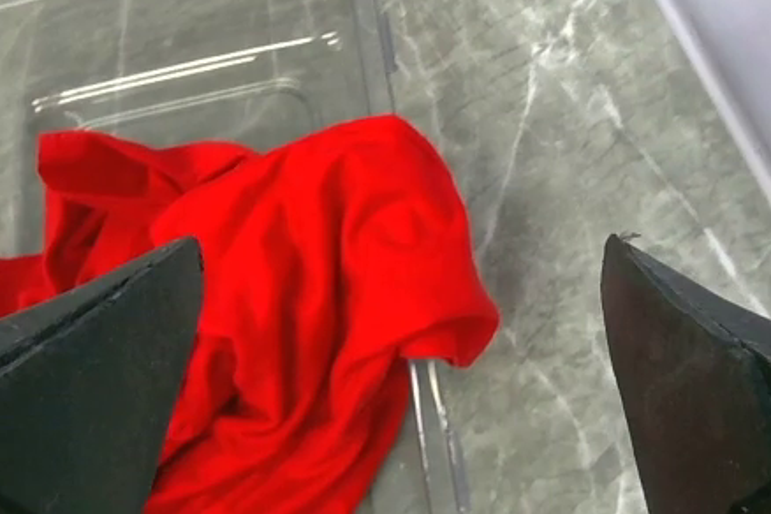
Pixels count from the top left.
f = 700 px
How far would my fingertips travel in a straight line to get to the cloth @ (335, 238)? Reply in plain English.
Answer:
Around 0.200 metres to the cloth @ (335, 238).
